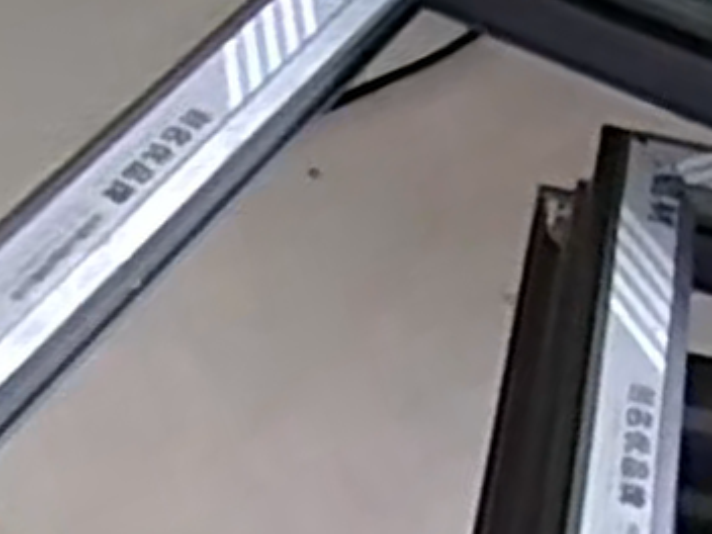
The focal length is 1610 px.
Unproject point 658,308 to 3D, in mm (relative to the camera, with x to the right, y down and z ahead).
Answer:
(125, 17, 671)

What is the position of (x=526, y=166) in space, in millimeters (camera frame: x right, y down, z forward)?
(114, -67, 1074)

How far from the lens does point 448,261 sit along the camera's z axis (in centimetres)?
106.5

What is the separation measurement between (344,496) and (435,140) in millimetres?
292

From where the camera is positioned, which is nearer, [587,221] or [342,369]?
[587,221]

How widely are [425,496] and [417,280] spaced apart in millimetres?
157

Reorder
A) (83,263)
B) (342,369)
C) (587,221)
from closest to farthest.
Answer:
(83,263), (587,221), (342,369)

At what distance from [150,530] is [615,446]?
19.29 inches

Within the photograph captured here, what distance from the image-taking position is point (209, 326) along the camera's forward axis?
1138 millimetres

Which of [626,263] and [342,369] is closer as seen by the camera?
[626,263]

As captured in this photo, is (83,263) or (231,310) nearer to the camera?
(83,263)

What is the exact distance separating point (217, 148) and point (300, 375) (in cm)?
48.7

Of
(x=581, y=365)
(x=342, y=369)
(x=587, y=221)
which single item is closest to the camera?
(x=581, y=365)

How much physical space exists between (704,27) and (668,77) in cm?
4.4

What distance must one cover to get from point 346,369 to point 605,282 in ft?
1.33

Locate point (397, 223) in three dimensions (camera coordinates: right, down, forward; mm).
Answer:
(29, -30, 1115)

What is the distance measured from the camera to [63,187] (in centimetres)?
58.0

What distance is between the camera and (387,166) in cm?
117.5

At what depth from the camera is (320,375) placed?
3.532 ft

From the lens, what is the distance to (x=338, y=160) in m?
1.24

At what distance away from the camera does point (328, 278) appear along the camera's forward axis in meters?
1.12

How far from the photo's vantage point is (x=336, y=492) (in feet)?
3.34

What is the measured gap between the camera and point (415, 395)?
1.02 metres
